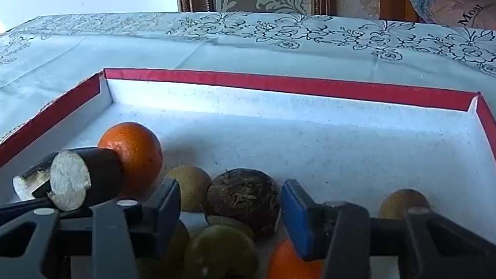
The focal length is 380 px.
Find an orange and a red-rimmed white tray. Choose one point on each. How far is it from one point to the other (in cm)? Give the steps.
Orange: at (137, 147), depth ~ 22.0 cm
Red-rimmed white tray: at (356, 142), depth ~ 25.5 cm
Difference in the image plane ~ 14.3 cm
Depth difference = 25.5 - 22.0 = 3.5 cm
Straight-line distance = sqrt(difference in the image plane**2 + depth difference**2) = sqrt(14.3**2 + 3.5**2) = 14.7 cm
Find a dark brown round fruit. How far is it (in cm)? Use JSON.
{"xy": [245, 195], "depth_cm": 18.9}
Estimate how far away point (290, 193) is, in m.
0.12
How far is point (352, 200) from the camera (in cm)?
20.8
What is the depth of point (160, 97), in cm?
32.4
